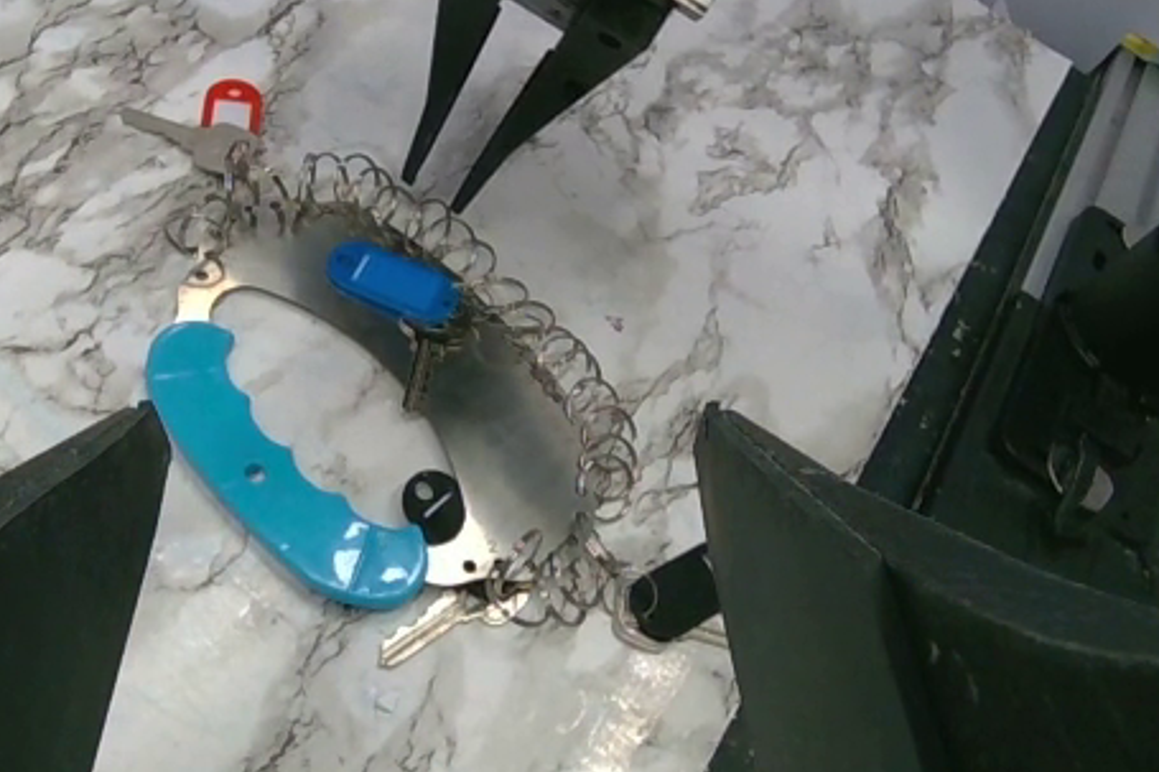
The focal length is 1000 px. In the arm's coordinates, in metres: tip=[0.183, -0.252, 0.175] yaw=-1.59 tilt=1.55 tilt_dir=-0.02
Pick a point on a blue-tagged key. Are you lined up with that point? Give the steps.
Blue-tagged key: pixel (403, 286)
Spot straight below the gripper: (285, 733)
Gap right in the image ≈ 0.023 m
Gap up in the image ≈ 0.151 m
Image right, in the arm's axes = (cos(yaw), sin(yaw)) = (cos(-1.59), sin(-1.59)) = (-0.019, -1.000)
Image up, in the arm's axes = (-sin(yaw), cos(yaw)) = (1.000, -0.019)
Move = gap right · image right + gap up · image up = 0.023 · (-0.019, -1.000) + 0.151 · (1.000, -0.019) = (0.151, -0.026) m
Target = tip + move = (0.183, -0.252) + (0.151, -0.026) = (0.334, -0.278) m
Distance to move = √(0.151² + (-0.026)²) = 0.153 m
Lined up (within 0.02 m)? 0.153 ≥ 0.02, so no
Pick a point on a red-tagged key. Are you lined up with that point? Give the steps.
Red-tagged key: pixel (235, 100)
Spot straight below the gripper: (285, 733)
Gap right in the image ≈ -0.048 m
Gap up in the image ≈ 0.233 m
Image right, in the arm's axes = (cos(yaw), sin(yaw)) = (cos(-1.59), sin(-1.59)) = (-0.019, -1.000)
Image up, in the arm's axes = (-sin(yaw), cos(yaw)) = (1.000, -0.019)
Move = gap right · image right + gap up · image up = -0.048 · (-0.019, -1.000) + 0.233 · (1.000, -0.019) = (0.234, 0.044) m
Target = tip + move = (0.183, -0.252) + (0.234, 0.044) = (0.417, -0.208) m
Distance to move = √(0.234² + 0.044²) = 0.238 m
Lined up (within 0.02 m)? 0.238 ≥ 0.02, so no
